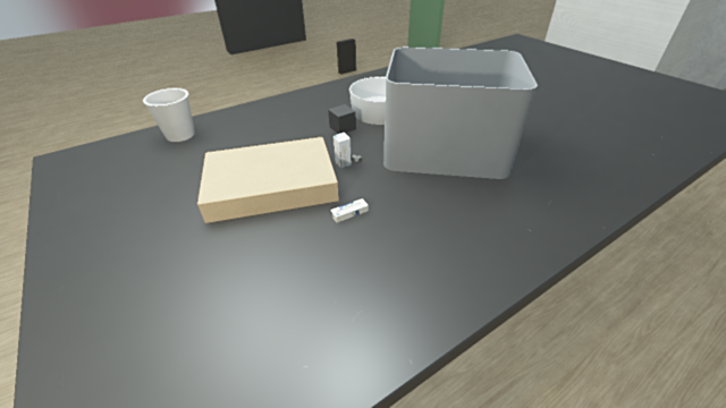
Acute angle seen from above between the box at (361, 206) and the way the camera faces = 62 deg
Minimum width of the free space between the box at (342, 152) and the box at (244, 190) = 16 mm
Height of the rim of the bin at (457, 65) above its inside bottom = 155 mm
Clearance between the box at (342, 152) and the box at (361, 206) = 109 mm
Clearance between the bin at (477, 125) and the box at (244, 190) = 98 mm
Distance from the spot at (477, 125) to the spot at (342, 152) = 225 mm
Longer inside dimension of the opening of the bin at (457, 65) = 217 mm
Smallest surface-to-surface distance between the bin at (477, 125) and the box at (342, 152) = 59 mm
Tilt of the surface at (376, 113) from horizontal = 85 deg
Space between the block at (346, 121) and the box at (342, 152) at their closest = 93 mm
